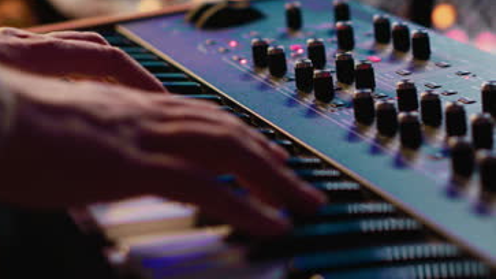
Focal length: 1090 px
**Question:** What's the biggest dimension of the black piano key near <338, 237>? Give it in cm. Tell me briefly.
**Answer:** Maybe 7.9 centimeters.

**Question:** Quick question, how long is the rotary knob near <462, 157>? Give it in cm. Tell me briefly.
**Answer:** Looks like 2.0 centimeters.

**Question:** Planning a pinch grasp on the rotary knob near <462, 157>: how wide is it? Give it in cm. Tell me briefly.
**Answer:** About 1.1 centimeters, judging by the image.

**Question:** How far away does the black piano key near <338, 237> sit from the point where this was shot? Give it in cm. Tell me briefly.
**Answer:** Somewhere near 49.5 centimeters.

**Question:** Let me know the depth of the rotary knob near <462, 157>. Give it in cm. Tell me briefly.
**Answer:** Depth: 51.1 centimeters.

